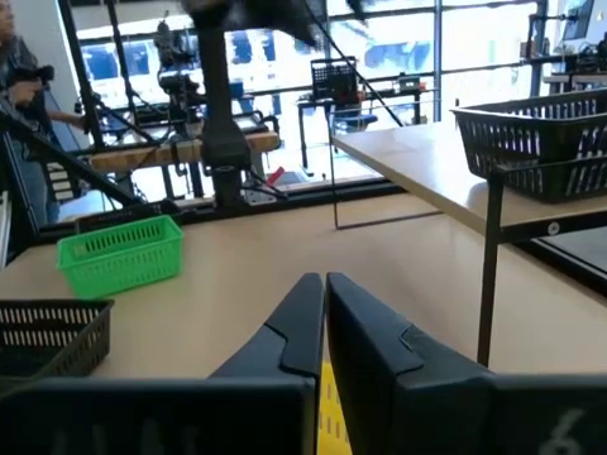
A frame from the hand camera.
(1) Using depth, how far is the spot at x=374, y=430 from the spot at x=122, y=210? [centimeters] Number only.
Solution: 66.7
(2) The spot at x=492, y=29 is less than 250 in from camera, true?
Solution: yes
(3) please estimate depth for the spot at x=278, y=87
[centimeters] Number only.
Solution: 245.8
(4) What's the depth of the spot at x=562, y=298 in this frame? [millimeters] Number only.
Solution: 401
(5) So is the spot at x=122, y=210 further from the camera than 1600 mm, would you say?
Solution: no
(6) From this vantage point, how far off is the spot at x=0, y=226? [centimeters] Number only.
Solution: 64.9
